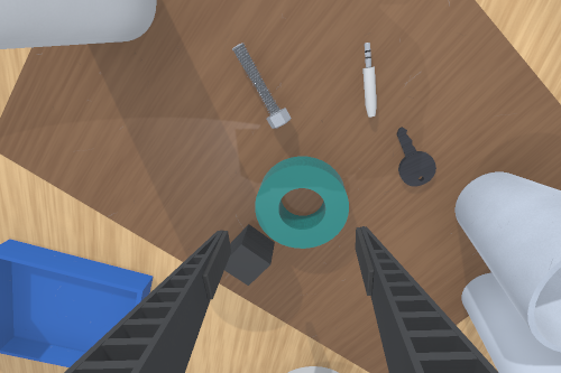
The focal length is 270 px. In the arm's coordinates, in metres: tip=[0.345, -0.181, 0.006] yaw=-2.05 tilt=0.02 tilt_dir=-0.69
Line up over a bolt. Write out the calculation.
Bolt: at (257, 78)
Going straight down, the gripper lands at: (296, 187)
Offset right in the image ≈ -0.020 m
Offset up in the image ≈ 0.076 m
Image right, in the arm's axes = (cos(yaw), sin(yaw)) = (cos(-2.05), sin(-2.05)) = (-0.461, -0.887)
Image up, in the arm's axes = (-sin(yaw), cos(yaw)) = (0.887, -0.461)
Move = offset right · image right + offset up · image up = -0.020 · (-0.461, -0.887) + 0.076 · (0.887, -0.461) = (0.077, -0.017) m
Target = tip + move = (0.345, -0.181) + (0.077, -0.017) = (0.422, -0.198) m
Distance to move = √(0.077² + (-0.017)²) = 0.079 m
Lined up already (within 0.02 m)? 0.079 ≥ 0.02, so no
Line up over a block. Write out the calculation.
Block: at (249, 254)
Going straight down, the gripper lands at: (296, 187)
Offset right in the image ≈ -0.033 m
Offset up in the image ≈ -0.039 m
Image right, in the arm's axes = (cos(yaw), sin(yaw)) = (cos(-2.05), sin(-2.05)) = (-0.461, -0.887)
Image up, in the arm's axes = (-sin(yaw), cos(yaw)) = (0.887, -0.461)
Move = offset right · image right + offset up · image up = -0.033 · (-0.461, -0.887) + (-0.039) · (0.887, -0.461) = (-0.019, 0.047) m
Target = tip + move = (0.345, -0.181) + (-0.019, 0.047) = (0.326, -0.134) m
Distance to move = √((-0.019)² + 0.047²) = 0.051 m
Lined up already (within 0.02 m)? 0.051 ≥ 0.02, so no
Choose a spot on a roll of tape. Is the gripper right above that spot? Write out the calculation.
Roll of tape: at (296, 224)
Going straight down, the gripper lands at: (296, 187)
Offset right in the image ≈ -0.001 m
Offset up in the image ≈ -0.023 m
Image right, in the arm's axes = (cos(yaw), sin(yaw)) = (cos(-2.05), sin(-2.05)) = (-0.461, -0.887)
Image up, in the arm's axes = (-sin(yaw), cos(yaw)) = (0.887, -0.461)
Move = offset right · image right + offset up · image up = -0.001 · (-0.461, -0.887) + (-0.023) · (0.887, -0.461) = (-0.020, 0.011) m
Target = tip + move = (0.345, -0.181) + (-0.020, 0.011) = (0.325, -0.170) m
Distance to move = √((-0.020)² + 0.011²) = 0.023 m
Lined up (within 0.02 m)? 0.023 ≥ 0.02, so no
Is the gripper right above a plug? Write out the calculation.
Plug: at (369, 83)
Going straight down, the gripper lands at: (296, 187)
Offset right in the image ≈ 0.048 m
Offset up in the image ≈ 0.072 m
Image right, in the arm's axes = (cos(yaw), sin(yaw)) = (cos(-2.05), sin(-2.05)) = (-0.461, -0.887)
Image up, in the arm's axes = (-sin(yaw), cos(yaw)) = (0.887, -0.461)
Move = offset right · image right + offset up · image up = 0.048 · (-0.461, -0.887) + 0.072 · (0.887, -0.461) = (0.042, -0.076) m
Target = tip + move = (0.345, -0.181) + (0.042, -0.076) = (0.387, -0.257) m
Distance to move = √(0.042² + (-0.076)²) = 0.087 m
Lined up (within 0.02 m)? 0.087 ≥ 0.02, so no
